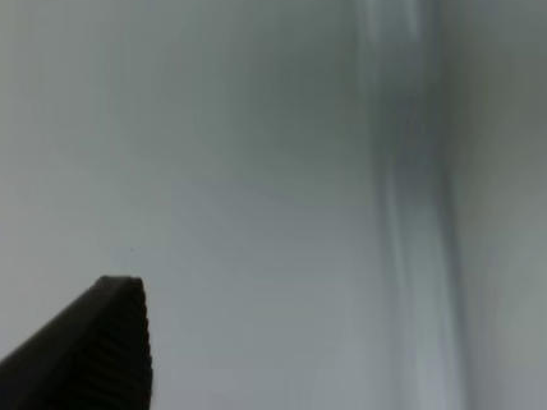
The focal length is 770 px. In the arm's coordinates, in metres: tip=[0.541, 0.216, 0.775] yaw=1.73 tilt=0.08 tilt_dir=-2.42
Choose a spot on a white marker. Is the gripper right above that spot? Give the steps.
White marker: at (401, 153)
Spot straight below the gripper: (363, 175)
Offset right in the picture ≈ 0.008 m
Offset up in the picture ≈ 0.006 m
Picture right, in the arm's axes = (cos(yaw), sin(yaw)) = (cos(1.73), sin(1.73)) = (-0.159, 0.987)
Picture up, in the arm's axes = (-sin(yaw), cos(yaw)) = (-0.987, -0.159)
Move = offset right × picture right + offset up × picture up = 0.008 × (-0.159, 0.987) + 0.006 × (-0.987, -0.159) = (-0.007, 0.007) m
Target = tip + move = (0.541, 0.216) + (-0.007, 0.007) = (0.534, 0.223) m
Length of the move = √((-0.007)² + 0.007²) = 0.010 m
Lined up (within 0.02 m)? 0.010 < 0.02, so yes
